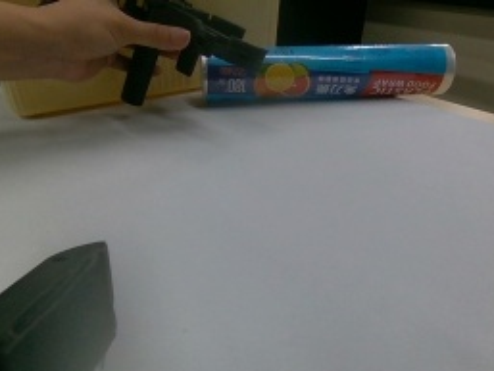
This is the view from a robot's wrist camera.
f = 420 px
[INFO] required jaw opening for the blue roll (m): 0.058
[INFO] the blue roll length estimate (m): 0.298
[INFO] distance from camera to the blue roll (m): 0.478
